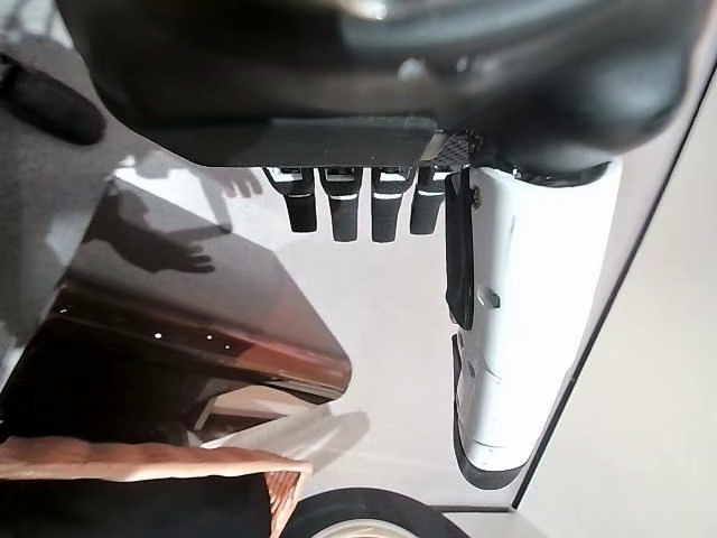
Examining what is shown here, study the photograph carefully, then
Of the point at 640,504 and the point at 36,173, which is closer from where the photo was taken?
the point at 36,173

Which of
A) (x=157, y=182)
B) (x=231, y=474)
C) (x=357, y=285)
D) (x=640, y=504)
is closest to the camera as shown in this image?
(x=231, y=474)

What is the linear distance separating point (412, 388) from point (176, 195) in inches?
32.53

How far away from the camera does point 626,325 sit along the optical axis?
1428 millimetres

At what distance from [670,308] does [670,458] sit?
0.53 m

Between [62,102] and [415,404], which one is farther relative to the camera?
[415,404]

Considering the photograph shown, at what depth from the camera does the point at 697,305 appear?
133.9 cm

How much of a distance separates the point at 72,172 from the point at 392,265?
63.6 cm

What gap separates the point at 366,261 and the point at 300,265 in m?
0.17

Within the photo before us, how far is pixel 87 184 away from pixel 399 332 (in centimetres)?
73.9

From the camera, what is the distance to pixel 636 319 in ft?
4.66

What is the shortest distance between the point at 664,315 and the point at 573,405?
485 mm

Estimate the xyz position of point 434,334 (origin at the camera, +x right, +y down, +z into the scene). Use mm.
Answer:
(196, 213, 1083)

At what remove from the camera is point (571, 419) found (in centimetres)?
140.7

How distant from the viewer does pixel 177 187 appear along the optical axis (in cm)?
58.2

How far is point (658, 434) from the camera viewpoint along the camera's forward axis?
1.26 meters

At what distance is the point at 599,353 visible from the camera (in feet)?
4.71

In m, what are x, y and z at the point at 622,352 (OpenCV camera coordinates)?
(0.980, 0.345, 1.403)

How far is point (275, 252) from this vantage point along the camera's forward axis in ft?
2.35

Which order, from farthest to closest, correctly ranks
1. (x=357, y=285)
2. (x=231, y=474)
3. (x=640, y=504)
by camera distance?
(x=640, y=504)
(x=357, y=285)
(x=231, y=474)

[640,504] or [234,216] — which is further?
[640,504]

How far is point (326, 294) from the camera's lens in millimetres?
813

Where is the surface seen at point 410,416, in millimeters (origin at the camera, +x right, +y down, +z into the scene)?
(130, 472, 1119)
